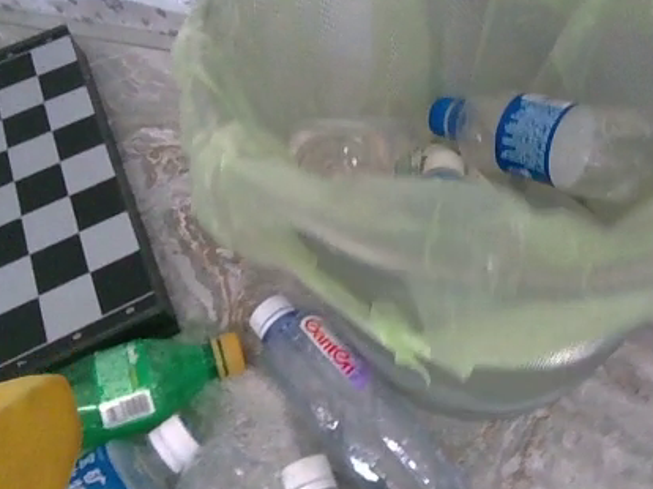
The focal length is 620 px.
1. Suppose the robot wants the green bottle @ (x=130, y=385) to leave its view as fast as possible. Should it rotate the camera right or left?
right
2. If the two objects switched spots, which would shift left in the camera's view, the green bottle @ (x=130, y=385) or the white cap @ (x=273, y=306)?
the white cap
